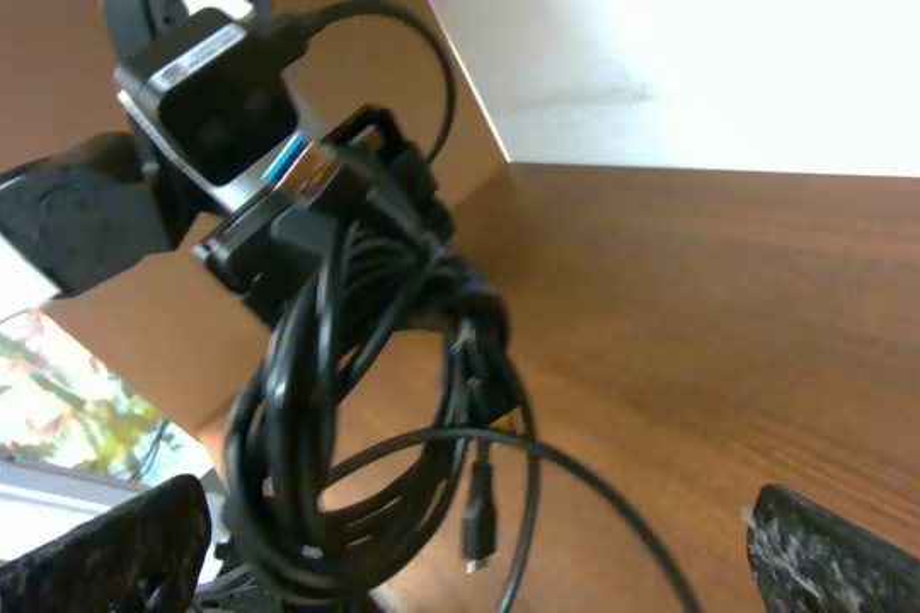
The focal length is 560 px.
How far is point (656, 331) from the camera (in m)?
0.637
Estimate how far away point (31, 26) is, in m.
0.710
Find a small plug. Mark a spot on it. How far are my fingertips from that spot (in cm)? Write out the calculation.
Where the fingertips would meet: pixel (483, 508), depth ≈ 9.5 cm
Small plug: pixel (479, 516), depth ≈ 21.9 cm
Forward = object depth − fingertip depth = 21.9 − 9.5 = 12.4 cm
Right of the fingertips ≈ -0.2 cm
Down from the fingertips ≈ 4.9 cm
Distance = √(forward² + right² + down²) = √(12.4² + (-0.2)² + 4.9²) = 13.3 cm
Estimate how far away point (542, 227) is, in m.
0.933
